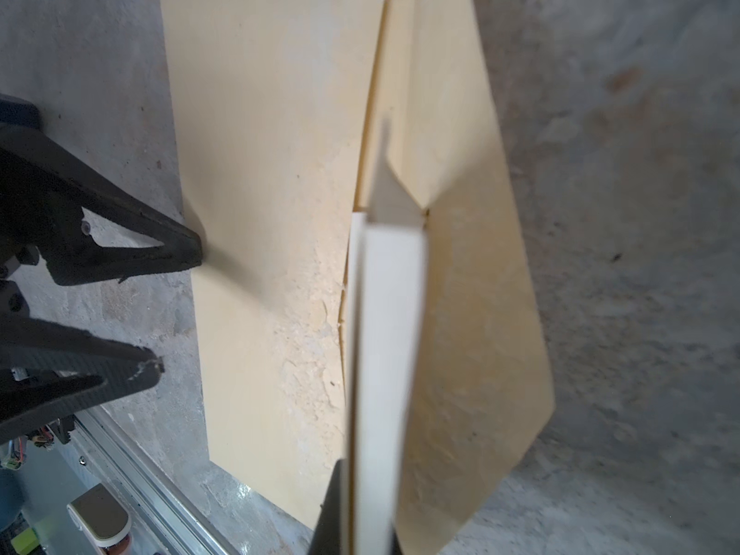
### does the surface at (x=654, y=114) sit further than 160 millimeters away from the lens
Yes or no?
No

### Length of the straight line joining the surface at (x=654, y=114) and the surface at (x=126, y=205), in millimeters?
The distance is about 167 millimeters.

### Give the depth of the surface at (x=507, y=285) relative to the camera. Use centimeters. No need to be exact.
I'd estimate 9 centimeters.

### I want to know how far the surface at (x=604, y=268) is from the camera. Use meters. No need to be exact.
Around 0.08 meters.

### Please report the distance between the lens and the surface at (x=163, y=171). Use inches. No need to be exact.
Approximately 6 inches.

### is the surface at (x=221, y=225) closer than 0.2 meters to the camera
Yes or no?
Yes

